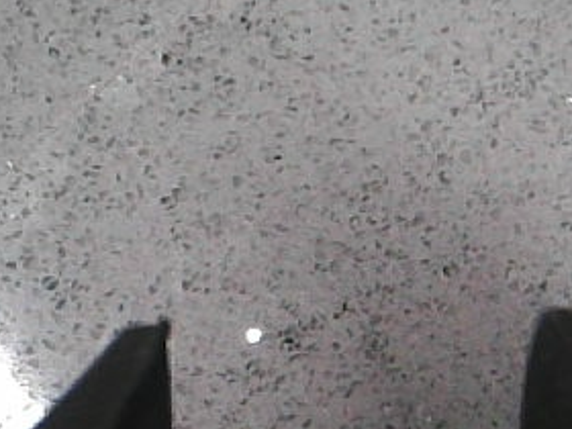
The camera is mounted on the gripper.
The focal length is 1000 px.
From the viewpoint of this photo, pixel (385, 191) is 277 mm away.
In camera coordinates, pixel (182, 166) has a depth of 273 mm.
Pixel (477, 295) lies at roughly 276 mm from the camera.
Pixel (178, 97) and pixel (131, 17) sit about 26 mm from each other.
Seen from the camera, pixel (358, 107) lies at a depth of 280 mm.
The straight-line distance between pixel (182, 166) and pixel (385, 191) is 56 mm.
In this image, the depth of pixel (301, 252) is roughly 273 mm.
